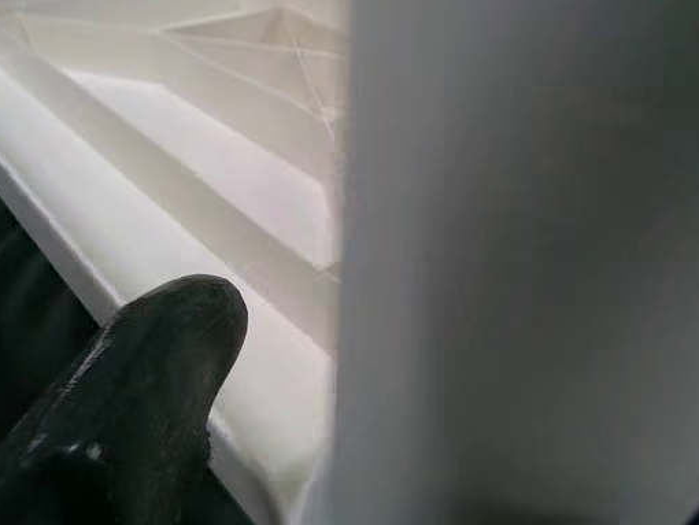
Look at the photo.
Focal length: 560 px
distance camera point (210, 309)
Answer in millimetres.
Its depth is about 82 millimetres.
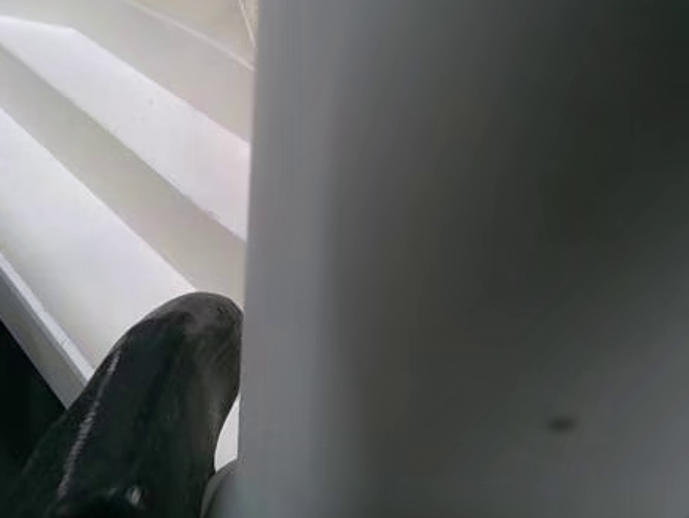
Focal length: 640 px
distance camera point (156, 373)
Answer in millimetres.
Its depth is about 66 millimetres.
